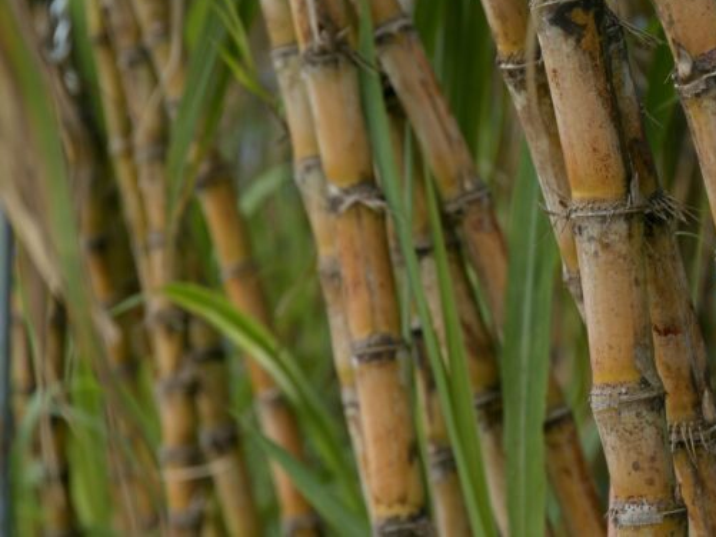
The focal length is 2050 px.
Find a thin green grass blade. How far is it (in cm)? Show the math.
Pixel: (273, 367)
Opposite edges: (187, 283), (356, 492)
Span in the image = √((356 − 187)² + (492 − 283)²) = 269 px
Physical span ≈ 21.0 cm
Distance from the camera = focal length × physical span / span in the image = 2050 × 21.0 / 269 = 160.0 cm
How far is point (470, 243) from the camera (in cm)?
144.5
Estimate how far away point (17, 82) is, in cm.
101.0
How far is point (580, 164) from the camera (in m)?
1.212
